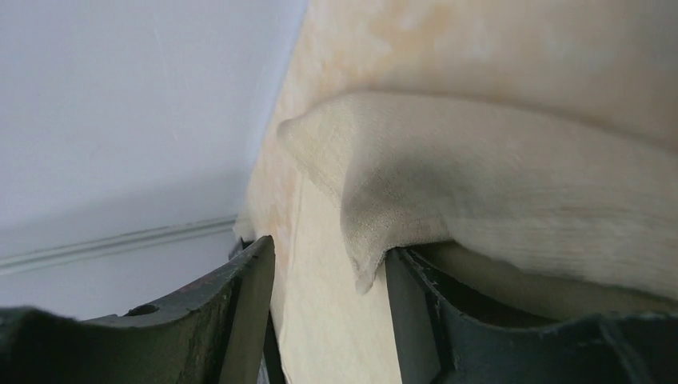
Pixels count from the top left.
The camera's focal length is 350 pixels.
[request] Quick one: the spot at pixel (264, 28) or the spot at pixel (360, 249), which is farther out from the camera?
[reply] The spot at pixel (264, 28).
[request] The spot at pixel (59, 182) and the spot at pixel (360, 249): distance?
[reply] 43.9 cm.
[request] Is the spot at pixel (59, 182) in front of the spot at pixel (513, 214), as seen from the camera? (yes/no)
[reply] No.
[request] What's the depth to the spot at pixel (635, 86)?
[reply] 6.3 cm.
